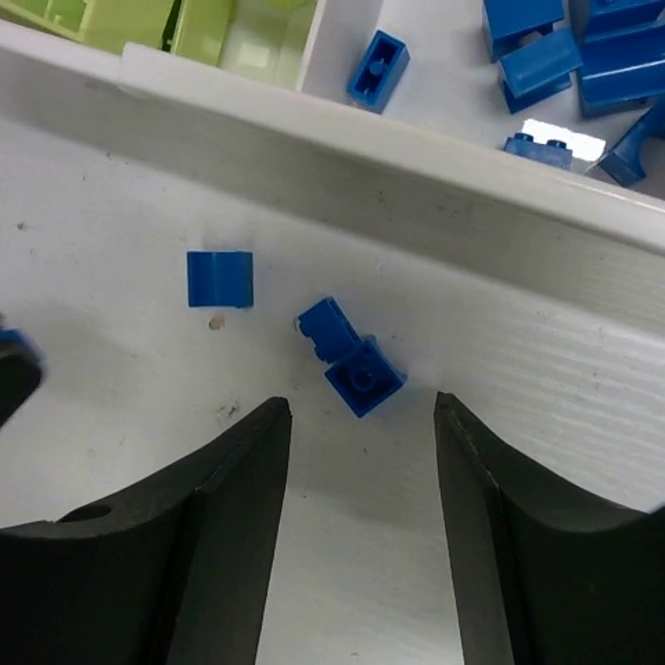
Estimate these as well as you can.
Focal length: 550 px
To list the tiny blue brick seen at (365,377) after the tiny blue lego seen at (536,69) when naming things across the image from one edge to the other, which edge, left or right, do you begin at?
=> right
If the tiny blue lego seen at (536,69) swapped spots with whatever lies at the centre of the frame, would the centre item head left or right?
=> right
